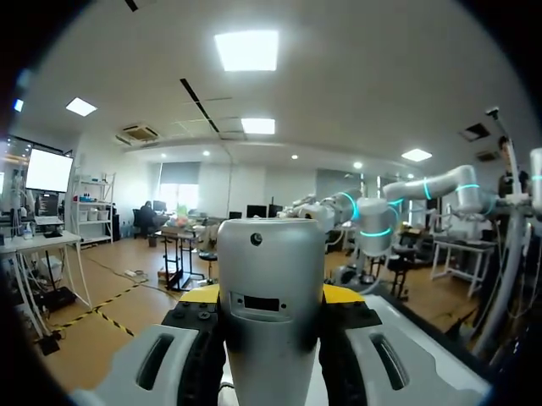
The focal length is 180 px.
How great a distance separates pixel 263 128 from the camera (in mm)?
3143

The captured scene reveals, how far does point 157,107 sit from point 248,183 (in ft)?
10.313

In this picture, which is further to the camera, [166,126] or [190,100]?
[166,126]

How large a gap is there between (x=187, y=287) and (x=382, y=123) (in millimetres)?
3861

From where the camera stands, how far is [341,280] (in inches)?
85.22

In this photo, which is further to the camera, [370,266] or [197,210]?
[197,210]

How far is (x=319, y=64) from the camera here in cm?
141.1

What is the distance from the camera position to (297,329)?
0.071 m

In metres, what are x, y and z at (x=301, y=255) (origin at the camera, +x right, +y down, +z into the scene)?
(0.011, 0.020, 0.075)

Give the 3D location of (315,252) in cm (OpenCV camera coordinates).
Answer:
(1.8, 2.0, 7.9)

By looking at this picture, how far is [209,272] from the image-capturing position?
2.543m

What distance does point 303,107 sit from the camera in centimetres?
237.8

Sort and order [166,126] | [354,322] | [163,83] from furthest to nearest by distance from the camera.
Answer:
1. [166,126]
2. [163,83]
3. [354,322]

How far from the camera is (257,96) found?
2120 millimetres

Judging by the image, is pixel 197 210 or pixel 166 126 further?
pixel 197 210

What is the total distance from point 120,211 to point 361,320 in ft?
17.796

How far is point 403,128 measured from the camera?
2321mm

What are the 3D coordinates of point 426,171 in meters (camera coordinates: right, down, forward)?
(4.446, -1.123, 3.792)

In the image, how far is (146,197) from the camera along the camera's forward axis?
4.470m

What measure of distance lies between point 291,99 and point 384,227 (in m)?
2.352

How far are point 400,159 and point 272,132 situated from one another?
341.5 cm

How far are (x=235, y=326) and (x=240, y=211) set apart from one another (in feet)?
15.757

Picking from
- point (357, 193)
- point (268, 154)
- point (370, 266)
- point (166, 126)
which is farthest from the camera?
point (268, 154)
